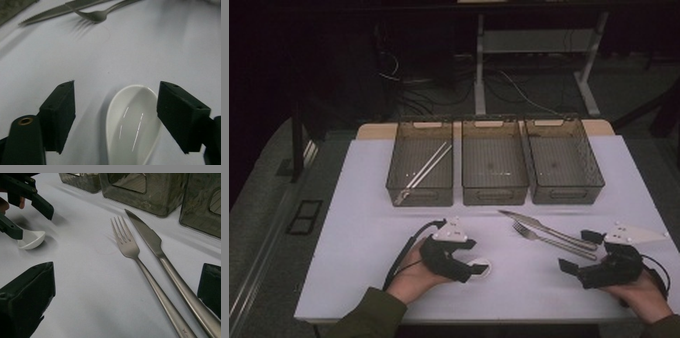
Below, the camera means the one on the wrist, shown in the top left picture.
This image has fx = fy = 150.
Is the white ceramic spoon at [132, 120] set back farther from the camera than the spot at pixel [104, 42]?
no
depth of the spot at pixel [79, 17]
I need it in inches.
approximately 7.7in
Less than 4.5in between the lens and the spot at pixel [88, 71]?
no
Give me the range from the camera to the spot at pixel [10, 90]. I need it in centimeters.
approximately 12.6cm
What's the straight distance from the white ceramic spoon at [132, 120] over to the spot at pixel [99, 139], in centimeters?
approximately 3.3cm
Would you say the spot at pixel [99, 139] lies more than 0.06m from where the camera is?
yes
